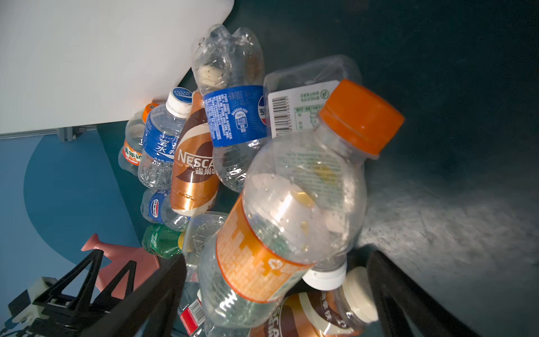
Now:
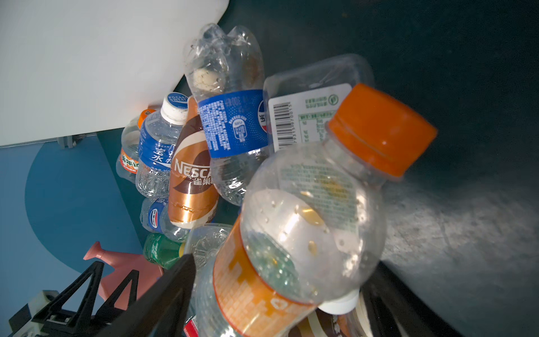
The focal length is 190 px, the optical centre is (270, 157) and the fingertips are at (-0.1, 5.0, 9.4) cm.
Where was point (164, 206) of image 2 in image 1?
[165, 197]
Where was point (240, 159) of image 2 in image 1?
[241, 148]
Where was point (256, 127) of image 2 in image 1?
[256, 119]
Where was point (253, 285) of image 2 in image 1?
[253, 249]
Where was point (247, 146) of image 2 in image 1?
[247, 136]
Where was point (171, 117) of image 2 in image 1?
[175, 110]
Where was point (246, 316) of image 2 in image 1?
[246, 278]
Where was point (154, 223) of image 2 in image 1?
[154, 212]
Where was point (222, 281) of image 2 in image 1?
[224, 250]
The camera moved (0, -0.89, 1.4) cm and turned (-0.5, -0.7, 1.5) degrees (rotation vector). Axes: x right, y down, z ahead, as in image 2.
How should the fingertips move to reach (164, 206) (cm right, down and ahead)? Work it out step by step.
Match in image 1: (165, 197)
Lens distortion: small
With the camera's turn undone = (165, 197) rotated by (0.5, 0.7, -1.5) degrees = (169, 198)
Shift in y = 198 − 206 = -8 px, too small to triangulate
Depth ≈ 26.9 cm
Right of the camera ≈ -15.1 cm
Down from the camera ≈ 6.6 cm
Offset = (right, down, depth) − fingertips = (-15.1, 6.6, 26.9) − (-0.1, 5.0, 9.4) = (-15.0, 1.6, 17.5) cm
Between the fingers? no
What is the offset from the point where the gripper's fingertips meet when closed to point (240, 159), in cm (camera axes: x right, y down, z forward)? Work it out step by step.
Match in image 1: (241, 148)
Lens distortion: small, but non-square pixels can throw off triangulation
Depth ≈ 14.0 cm
Right of the camera = (x − centre x) × depth ÷ focal length = (240 − 270) × 14.0 ÷ 190 = -2.2 cm
Down from the camera = (y − centre y) × depth ÷ focal length = (159 − 157) × 14.0 ÷ 190 = 0.1 cm
Offset = (right, down, depth) − fingertips = (-2.2, 0.1, 14.0) − (-0.1, 5.0, 9.4) = (-2.1, -4.9, 4.6) cm
Between the fingers? no
